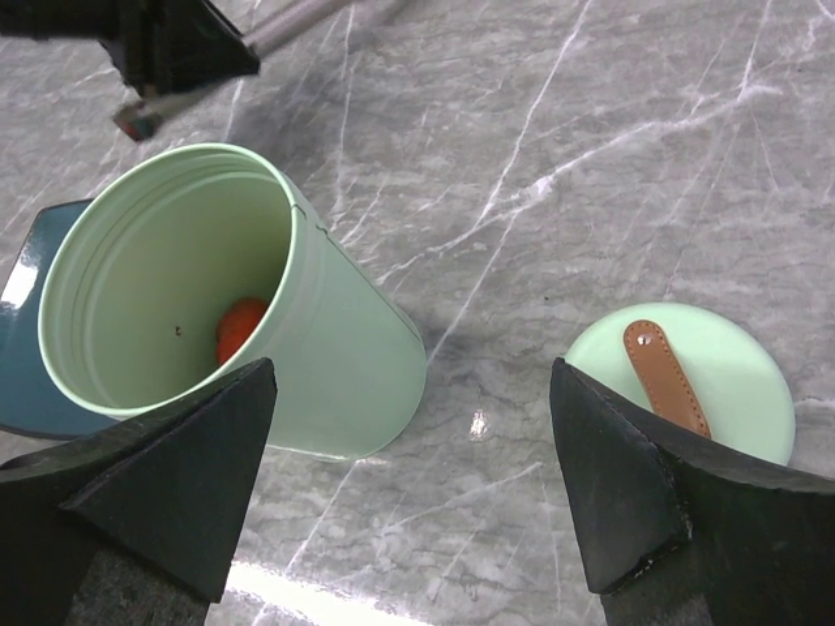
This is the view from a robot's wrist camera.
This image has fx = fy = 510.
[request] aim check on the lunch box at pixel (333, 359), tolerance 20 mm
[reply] no
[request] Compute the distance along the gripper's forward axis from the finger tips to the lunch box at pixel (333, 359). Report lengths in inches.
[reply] 1.3 in
